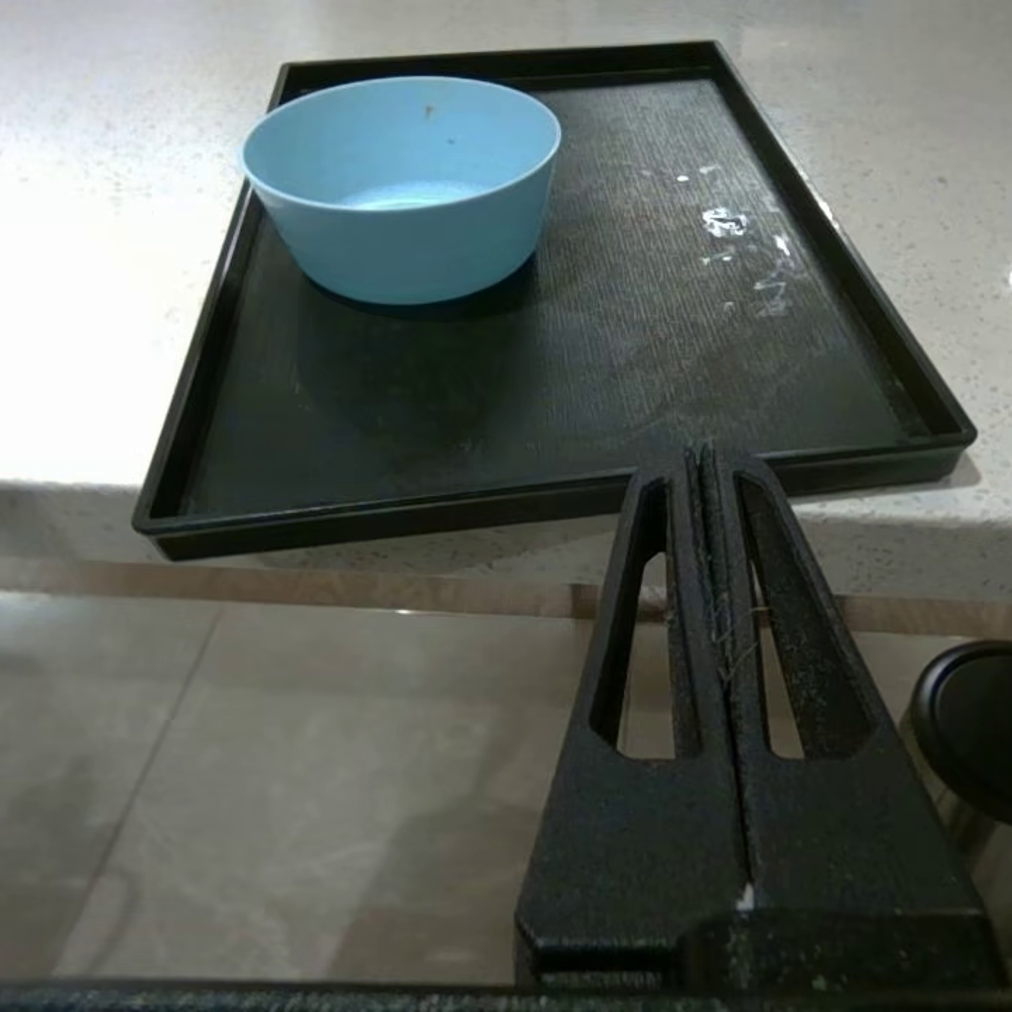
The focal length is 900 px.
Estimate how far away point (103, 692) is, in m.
1.226
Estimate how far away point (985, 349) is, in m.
0.329
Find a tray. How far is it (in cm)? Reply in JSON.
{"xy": [689, 325], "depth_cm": 33.2}
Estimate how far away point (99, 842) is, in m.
1.073
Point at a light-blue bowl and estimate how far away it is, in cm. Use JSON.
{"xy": [395, 163], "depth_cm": 39.7}
